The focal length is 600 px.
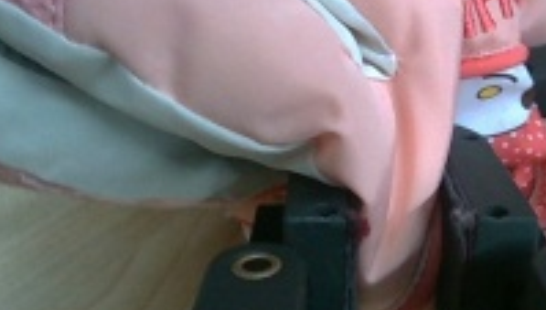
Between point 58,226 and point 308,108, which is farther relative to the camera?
point 58,226

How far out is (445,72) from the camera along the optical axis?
82 millimetres

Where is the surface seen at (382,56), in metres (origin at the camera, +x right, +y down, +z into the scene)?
(0.015, -0.013, 0.078)

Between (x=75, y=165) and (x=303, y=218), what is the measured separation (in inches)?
1.20

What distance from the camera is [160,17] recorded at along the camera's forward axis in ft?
0.231

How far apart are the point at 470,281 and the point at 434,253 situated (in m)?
0.014

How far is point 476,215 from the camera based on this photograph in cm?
7.4

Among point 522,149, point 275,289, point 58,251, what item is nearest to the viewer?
point 275,289

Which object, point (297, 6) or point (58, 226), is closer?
point (297, 6)

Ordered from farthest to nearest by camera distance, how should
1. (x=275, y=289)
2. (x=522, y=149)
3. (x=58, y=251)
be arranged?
(x=58, y=251), (x=522, y=149), (x=275, y=289)

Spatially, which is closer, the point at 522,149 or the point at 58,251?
the point at 522,149

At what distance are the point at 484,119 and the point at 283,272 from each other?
0.045m

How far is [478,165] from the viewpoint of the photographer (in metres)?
0.084

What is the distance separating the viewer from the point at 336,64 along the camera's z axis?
75 millimetres

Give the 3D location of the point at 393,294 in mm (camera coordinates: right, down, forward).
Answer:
(19, 22, 90)

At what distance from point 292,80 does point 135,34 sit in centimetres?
1.9

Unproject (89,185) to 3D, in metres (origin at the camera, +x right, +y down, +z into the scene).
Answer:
(-0.024, 0.004, 0.082)

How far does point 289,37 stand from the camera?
72 millimetres

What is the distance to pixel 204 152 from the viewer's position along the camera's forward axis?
8.6 centimetres

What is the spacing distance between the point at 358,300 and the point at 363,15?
4.2cm

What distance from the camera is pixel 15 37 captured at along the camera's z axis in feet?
0.234

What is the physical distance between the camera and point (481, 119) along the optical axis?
94 millimetres
